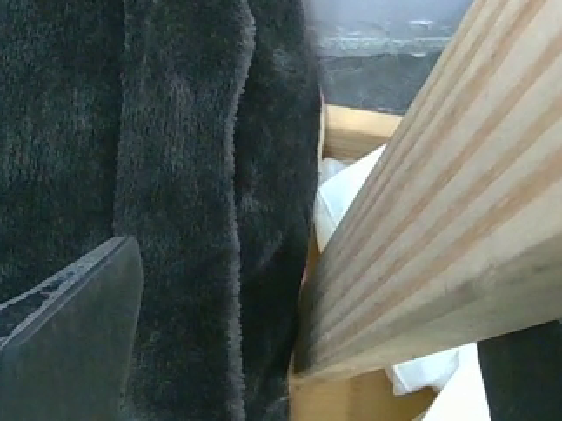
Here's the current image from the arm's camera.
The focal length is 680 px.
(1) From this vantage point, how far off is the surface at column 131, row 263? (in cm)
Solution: 14.4 centimeters
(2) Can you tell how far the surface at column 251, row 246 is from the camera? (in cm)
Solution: 24.2 centimeters
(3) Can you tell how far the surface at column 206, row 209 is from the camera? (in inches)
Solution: 7.9 inches
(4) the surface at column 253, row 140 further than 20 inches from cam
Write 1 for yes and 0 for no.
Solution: 0
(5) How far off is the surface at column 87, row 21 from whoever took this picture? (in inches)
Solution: 7.9 inches
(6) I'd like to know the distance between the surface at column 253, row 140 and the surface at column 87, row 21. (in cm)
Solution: 6.8 centimeters
